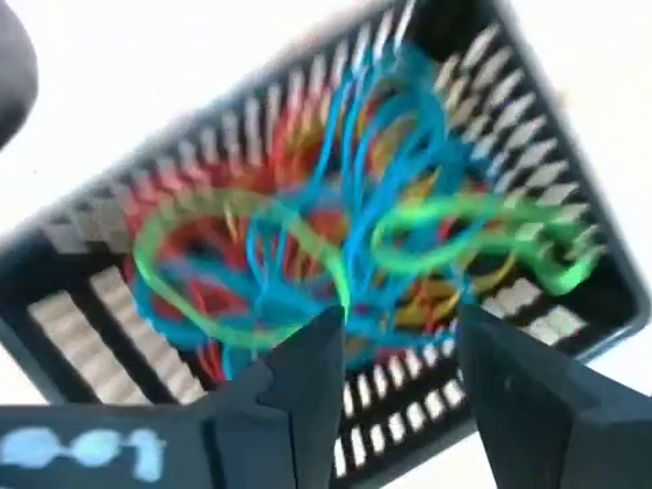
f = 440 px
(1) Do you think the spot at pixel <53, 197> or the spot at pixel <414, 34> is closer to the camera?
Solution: The spot at pixel <414, 34>.
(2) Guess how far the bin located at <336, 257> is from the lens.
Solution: Roughly 145 mm.
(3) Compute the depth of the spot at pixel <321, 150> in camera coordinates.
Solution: Roughly 143 mm.
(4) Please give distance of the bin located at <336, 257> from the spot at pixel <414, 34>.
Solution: Roughly 72 mm.
